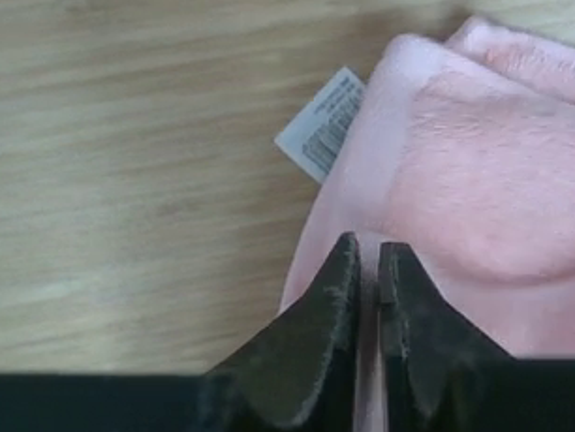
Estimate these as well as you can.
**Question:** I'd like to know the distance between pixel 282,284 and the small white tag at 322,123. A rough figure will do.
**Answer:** Roughly 5 cm.

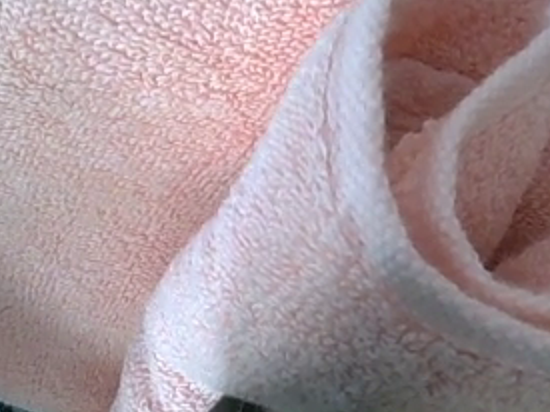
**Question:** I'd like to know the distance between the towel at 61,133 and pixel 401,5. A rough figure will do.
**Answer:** Roughly 7 cm.

